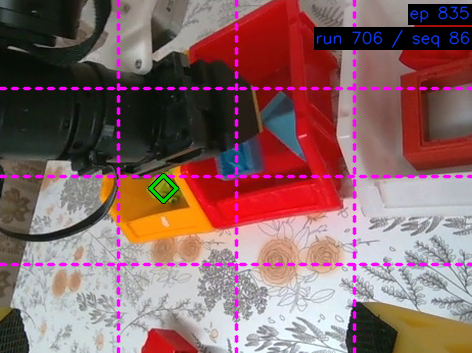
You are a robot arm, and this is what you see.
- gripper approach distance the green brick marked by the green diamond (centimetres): 31.8
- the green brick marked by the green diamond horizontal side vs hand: left
